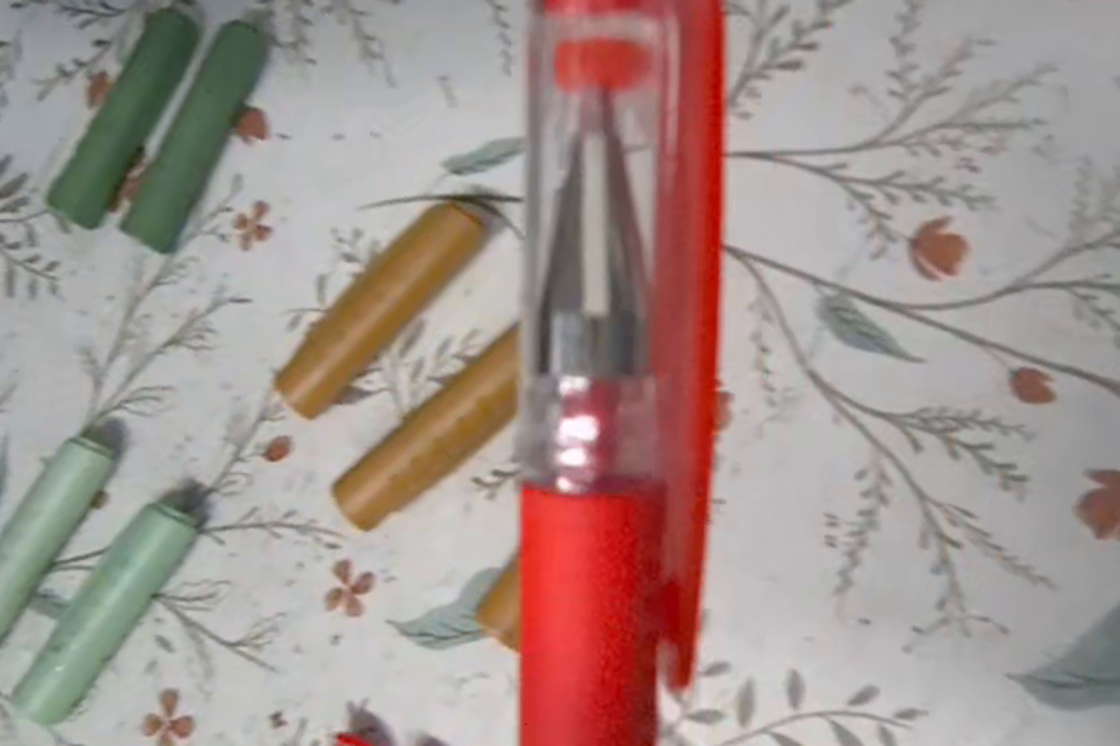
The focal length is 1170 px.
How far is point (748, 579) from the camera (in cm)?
22.7
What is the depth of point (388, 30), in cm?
28.7
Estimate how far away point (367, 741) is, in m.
0.24
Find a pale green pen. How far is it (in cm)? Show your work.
Position in the image: (146, 550)
Opposite edges: (27, 719), (177, 507)
Apparent size = √((177 − 27)² + (719 − 507)²) = 260 px
Real size ≈ 5.8 cm
Depth = focal length × real size / apparent size = 1170 × 5.8 / 260 = 26.1 cm
